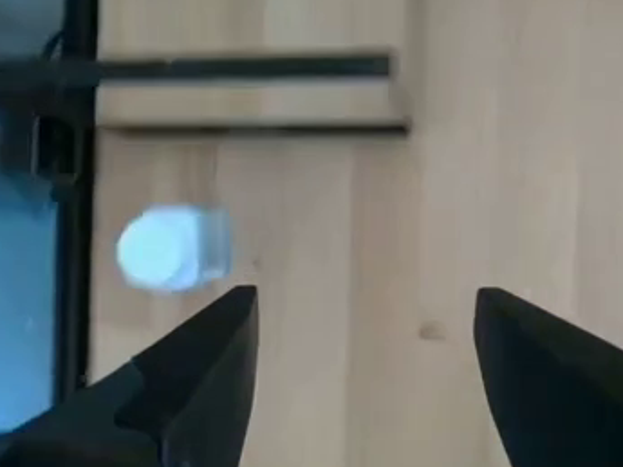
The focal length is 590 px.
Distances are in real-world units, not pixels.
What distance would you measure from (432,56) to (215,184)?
170 mm

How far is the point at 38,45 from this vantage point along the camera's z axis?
1.323m

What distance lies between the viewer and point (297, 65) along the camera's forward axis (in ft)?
0.686

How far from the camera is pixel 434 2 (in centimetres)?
37.1

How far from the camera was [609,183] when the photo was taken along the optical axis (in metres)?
0.356

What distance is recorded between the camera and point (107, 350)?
0.431m

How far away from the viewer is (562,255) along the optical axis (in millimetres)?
364

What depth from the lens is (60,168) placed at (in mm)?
391

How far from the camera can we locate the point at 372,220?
387 millimetres

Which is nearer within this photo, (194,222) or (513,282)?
(194,222)

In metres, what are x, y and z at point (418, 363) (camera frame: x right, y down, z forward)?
(0.070, 0.085, 0.386)

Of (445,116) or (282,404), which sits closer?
(445,116)

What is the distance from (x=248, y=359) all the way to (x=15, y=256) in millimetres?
1432

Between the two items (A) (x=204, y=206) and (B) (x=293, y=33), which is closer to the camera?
(B) (x=293, y=33)

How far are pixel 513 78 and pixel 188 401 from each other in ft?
1.156

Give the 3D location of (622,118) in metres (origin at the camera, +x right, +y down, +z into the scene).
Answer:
(0.192, -0.071, 0.353)

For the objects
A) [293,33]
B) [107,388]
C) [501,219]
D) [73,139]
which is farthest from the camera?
[73,139]

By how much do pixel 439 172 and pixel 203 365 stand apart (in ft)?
1.066

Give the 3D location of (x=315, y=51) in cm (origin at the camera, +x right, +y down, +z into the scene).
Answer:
(0.2, -10.9, 34.3)

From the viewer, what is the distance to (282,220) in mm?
399

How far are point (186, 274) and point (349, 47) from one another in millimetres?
163

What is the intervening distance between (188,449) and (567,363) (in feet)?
0.152

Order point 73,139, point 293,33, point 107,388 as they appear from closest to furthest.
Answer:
point 107,388
point 293,33
point 73,139
